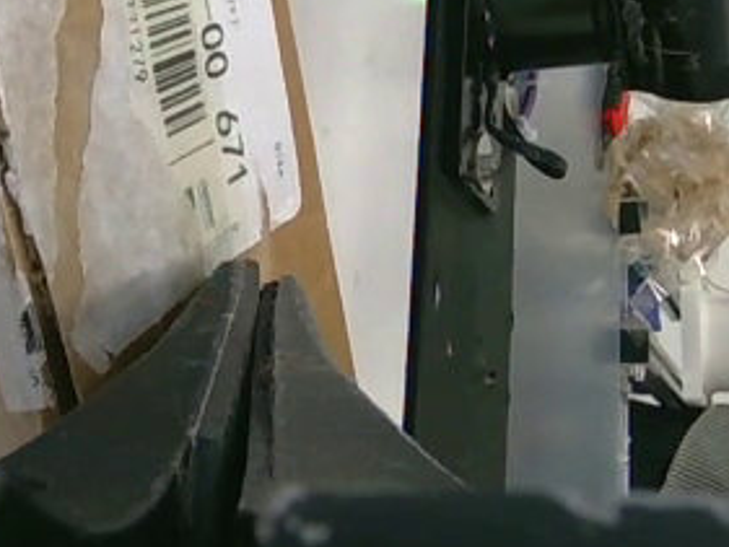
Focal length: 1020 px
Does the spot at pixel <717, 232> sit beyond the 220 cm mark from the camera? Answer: No
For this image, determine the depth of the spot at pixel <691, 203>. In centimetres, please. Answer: The depth is 92.7 cm.
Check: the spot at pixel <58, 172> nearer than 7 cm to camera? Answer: No
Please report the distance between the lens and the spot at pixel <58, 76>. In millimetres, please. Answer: 106 mm.
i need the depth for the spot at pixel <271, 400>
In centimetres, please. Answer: Around 9.5 cm.
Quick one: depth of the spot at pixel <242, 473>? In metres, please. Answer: Somewhere near 0.082 m.
